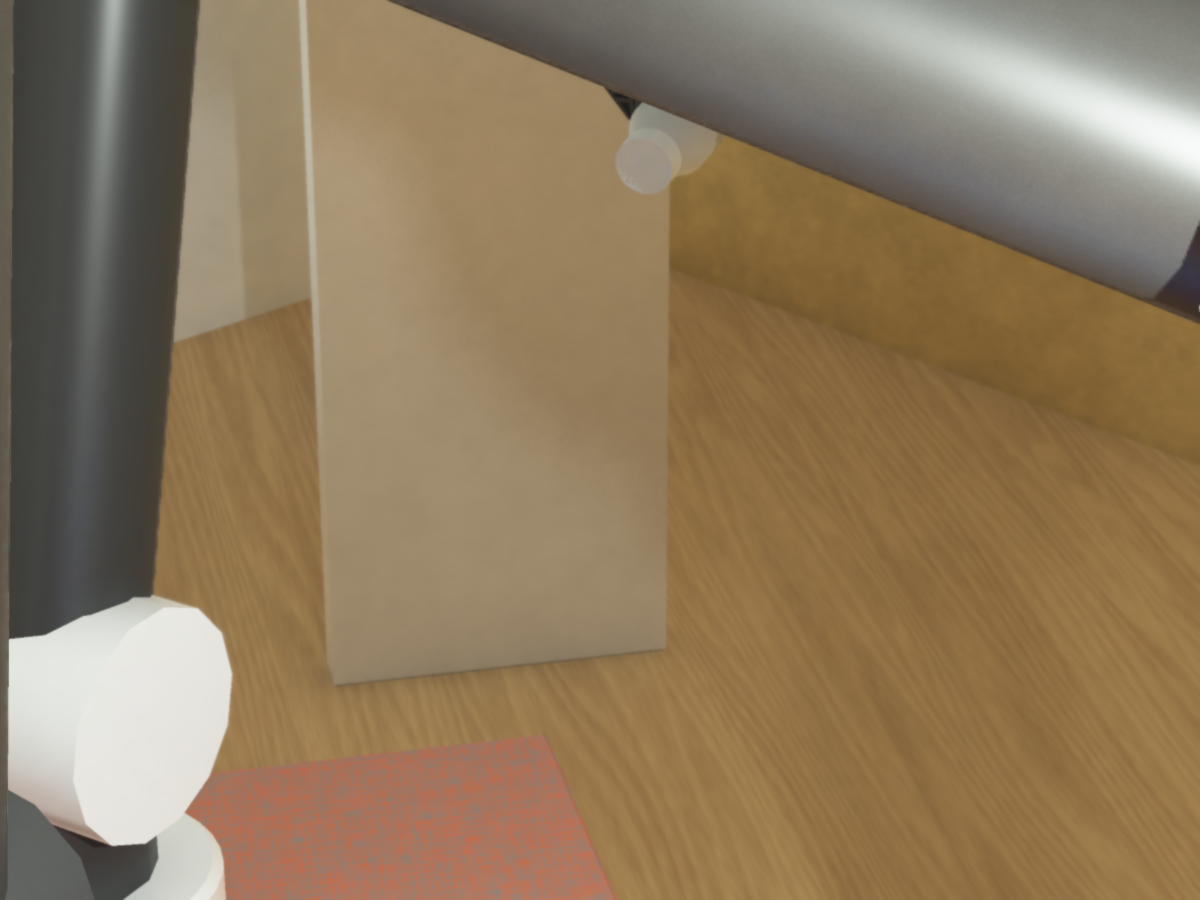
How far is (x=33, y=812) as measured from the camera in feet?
3.234

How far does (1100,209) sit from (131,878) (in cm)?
66.1

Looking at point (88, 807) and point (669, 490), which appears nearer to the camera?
point (88, 807)

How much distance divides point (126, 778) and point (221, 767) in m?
1.697

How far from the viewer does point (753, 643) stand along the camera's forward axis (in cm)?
312.8

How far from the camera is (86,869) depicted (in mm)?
1257

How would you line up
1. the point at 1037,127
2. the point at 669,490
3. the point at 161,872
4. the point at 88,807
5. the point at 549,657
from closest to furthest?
the point at 1037,127, the point at 88,807, the point at 161,872, the point at 549,657, the point at 669,490

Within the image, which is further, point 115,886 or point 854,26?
point 115,886

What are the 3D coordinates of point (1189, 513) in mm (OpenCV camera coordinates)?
(631, 68, 3395)

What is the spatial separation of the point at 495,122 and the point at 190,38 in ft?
5.463

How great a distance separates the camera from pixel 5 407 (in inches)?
34.57

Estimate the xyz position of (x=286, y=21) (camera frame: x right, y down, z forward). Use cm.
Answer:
(-37.6, -51.4, 380.4)

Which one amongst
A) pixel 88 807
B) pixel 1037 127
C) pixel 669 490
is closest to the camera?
pixel 1037 127

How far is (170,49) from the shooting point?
1.178 m

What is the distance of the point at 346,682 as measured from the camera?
3.046 meters

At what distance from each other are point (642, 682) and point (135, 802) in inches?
72.21

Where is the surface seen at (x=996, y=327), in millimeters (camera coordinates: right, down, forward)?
(458, -142, 3670)

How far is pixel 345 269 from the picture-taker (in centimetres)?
287.3

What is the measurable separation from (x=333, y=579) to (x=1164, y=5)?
2.310m

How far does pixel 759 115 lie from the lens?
748 mm

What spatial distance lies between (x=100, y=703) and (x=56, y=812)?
50 mm

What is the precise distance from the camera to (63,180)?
1.175 m
